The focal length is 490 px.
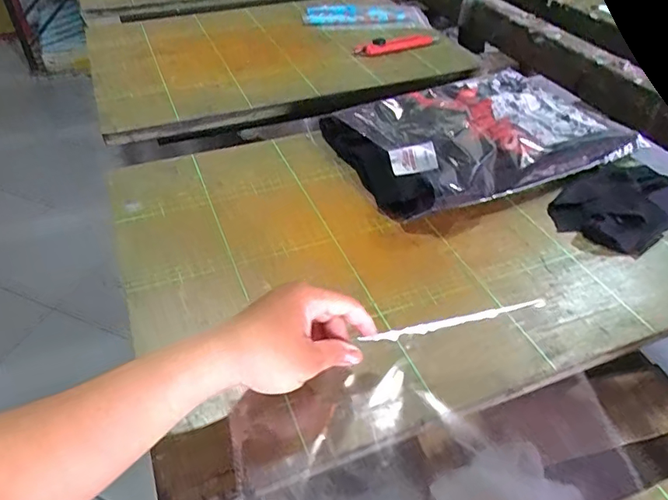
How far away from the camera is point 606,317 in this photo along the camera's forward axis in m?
0.447

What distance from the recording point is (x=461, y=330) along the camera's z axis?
41.6cm

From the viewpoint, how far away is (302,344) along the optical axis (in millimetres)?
312

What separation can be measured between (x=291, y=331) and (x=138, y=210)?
0.966 feet

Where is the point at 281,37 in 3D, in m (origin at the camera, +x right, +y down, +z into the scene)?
(-0.100, -0.396, 0.914)

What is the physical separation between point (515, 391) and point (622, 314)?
142mm

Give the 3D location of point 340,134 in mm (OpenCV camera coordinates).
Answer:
(7, -142, 608)

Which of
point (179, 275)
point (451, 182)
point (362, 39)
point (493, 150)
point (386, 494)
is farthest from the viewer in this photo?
point (362, 39)

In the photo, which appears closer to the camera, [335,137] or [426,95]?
[335,137]

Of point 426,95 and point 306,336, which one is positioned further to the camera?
point 426,95

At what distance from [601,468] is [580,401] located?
0.168 feet

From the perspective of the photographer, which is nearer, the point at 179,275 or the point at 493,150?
the point at 179,275

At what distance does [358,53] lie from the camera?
0.889m

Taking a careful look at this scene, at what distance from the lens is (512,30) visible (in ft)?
3.076

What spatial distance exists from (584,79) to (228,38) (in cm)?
61.9

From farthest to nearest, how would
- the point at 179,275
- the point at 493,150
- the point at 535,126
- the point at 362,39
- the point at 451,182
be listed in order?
1. the point at 362,39
2. the point at 535,126
3. the point at 493,150
4. the point at 451,182
5. the point at 179,275

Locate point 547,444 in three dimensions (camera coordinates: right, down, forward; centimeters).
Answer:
(14.9, 13.7, 35.9)

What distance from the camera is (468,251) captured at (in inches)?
19.84

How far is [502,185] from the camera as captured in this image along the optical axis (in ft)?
1.783

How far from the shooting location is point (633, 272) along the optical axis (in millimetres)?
496

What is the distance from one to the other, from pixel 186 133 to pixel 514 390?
541 mm

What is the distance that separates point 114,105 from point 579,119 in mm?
687

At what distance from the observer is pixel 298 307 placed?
12.38 inches
